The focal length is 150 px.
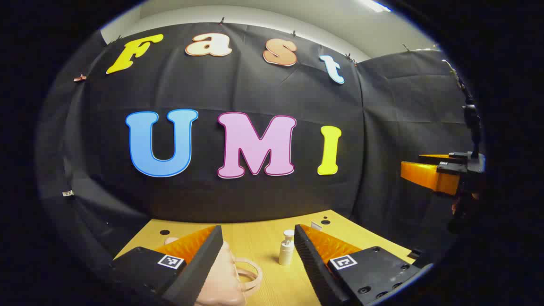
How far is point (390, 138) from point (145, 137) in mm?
1328

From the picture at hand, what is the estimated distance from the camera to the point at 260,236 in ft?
1.977

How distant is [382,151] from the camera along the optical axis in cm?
81.8

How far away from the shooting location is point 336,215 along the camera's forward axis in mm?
814

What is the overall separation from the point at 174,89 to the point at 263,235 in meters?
0.834

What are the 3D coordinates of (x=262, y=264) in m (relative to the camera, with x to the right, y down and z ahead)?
(-0.027, 0.446, 0.401)

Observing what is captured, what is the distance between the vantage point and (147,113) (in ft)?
1.479

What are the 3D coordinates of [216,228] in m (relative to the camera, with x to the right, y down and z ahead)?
(-0.054, 0.083, 0.125)

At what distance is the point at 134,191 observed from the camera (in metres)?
0.499

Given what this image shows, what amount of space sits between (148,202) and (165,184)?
0.179 metres

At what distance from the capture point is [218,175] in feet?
2.031

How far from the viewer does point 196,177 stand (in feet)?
1.940

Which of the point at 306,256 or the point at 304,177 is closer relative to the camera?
the point at 306,256

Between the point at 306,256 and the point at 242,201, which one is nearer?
the point at 306,256

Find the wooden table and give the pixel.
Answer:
[264, 296]

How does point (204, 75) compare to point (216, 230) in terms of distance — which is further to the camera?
point (204, 75)

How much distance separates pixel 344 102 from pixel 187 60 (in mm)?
942

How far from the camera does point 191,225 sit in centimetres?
62.0
